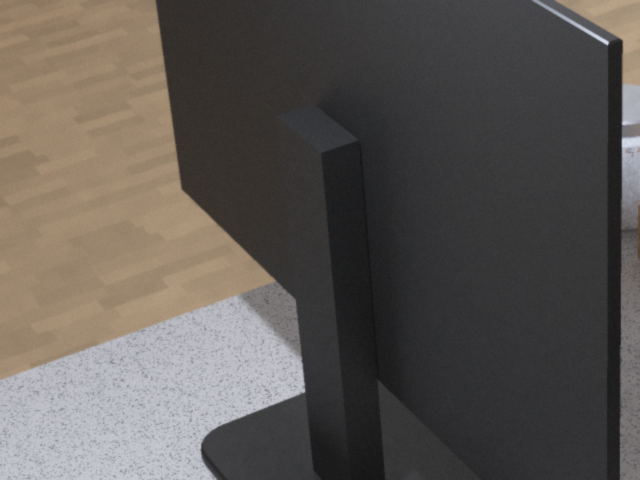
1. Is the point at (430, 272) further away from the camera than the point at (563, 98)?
Yes
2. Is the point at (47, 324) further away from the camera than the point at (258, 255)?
Yes
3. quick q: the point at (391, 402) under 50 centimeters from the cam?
No
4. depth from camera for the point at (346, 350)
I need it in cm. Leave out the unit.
115
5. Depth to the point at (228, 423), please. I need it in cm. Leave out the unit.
131
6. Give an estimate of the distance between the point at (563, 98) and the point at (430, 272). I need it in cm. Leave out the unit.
21
